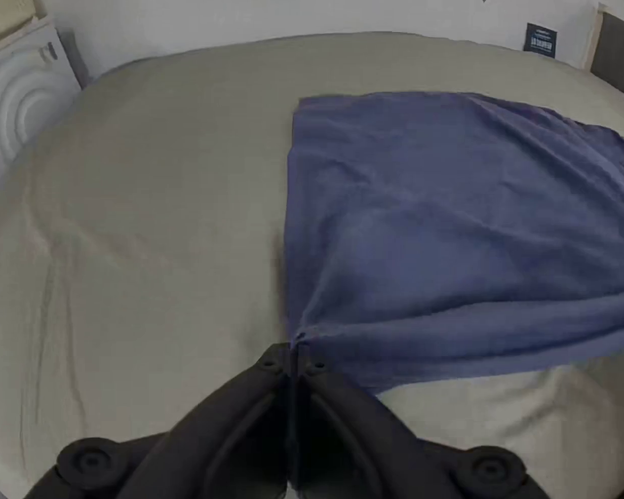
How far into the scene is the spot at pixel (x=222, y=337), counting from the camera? 209 mm
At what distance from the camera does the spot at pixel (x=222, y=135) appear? 370 mm
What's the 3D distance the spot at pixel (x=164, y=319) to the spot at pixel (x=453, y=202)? 284 mm
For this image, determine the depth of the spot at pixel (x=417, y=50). 612 mm
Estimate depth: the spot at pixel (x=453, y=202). 256 mm
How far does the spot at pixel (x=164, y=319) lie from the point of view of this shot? 218 mm
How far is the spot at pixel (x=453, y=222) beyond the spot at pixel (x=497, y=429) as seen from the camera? 88 mm
